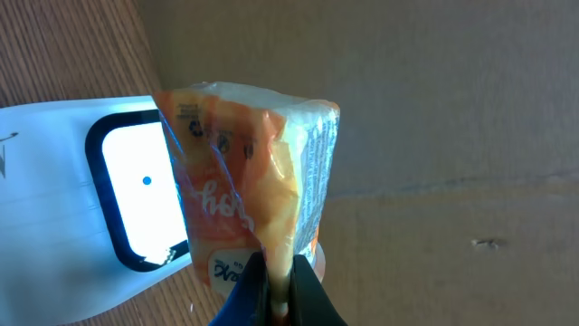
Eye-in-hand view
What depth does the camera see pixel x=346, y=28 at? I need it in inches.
8.3 inches
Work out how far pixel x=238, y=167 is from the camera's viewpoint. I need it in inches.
3.3 inches
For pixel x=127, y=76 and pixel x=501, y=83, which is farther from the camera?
Pixel x=127, y=76
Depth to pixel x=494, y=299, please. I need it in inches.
8.4 inches
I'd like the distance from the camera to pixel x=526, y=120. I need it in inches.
7.3 inches
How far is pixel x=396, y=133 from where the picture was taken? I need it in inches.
8.4 inches
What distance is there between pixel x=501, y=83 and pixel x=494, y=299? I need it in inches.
6.1 inches
